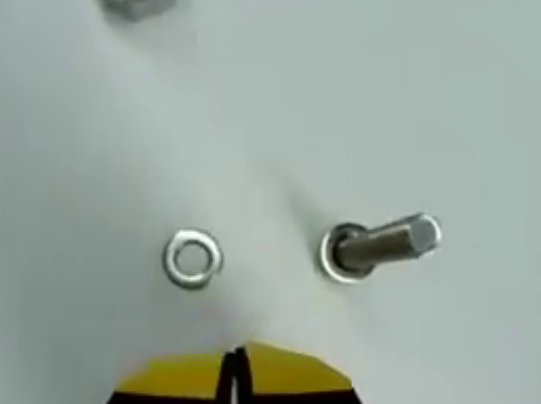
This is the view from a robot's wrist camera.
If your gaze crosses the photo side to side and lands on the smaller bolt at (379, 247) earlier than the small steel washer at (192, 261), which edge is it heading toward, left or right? Left.
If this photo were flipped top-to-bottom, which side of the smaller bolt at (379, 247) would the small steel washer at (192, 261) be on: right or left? Left.
